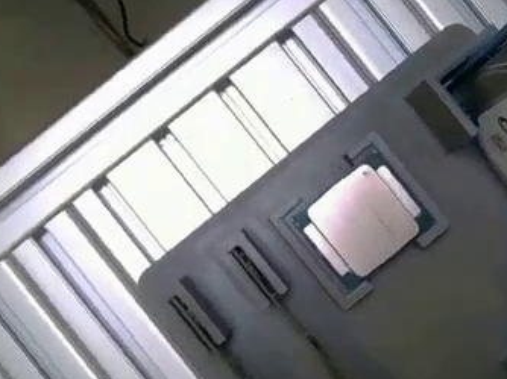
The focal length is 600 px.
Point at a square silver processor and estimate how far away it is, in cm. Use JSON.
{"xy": [361, 217], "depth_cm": 27.7}
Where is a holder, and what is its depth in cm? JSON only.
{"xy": [453, 329], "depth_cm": 29.0}
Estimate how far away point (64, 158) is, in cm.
30.7
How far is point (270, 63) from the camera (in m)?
0.30
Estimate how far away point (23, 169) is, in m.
0.30
